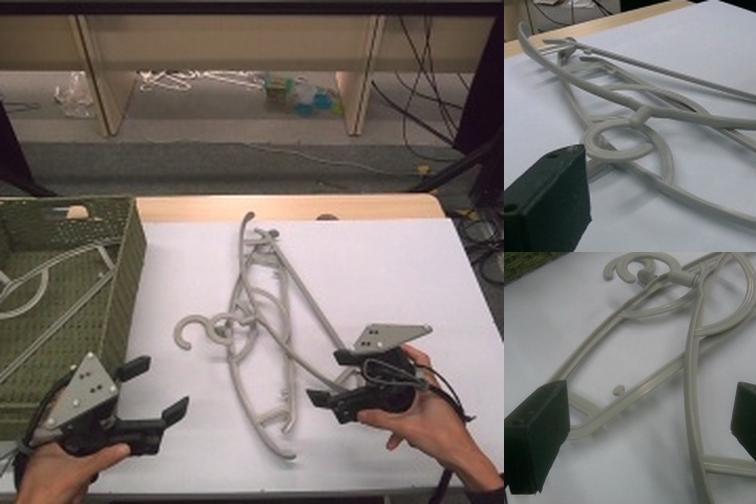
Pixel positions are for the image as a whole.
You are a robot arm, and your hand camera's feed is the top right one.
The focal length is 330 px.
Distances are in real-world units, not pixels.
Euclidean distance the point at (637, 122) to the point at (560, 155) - 22.3 centimetres
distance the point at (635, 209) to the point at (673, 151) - 7.7 centimetres
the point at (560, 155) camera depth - 9.6 centimetres
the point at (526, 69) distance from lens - 45.1 centimetres
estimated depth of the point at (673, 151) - 31.6 centimetres
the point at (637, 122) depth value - 31.6 centimetres
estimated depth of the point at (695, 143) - 32.3 centimetres
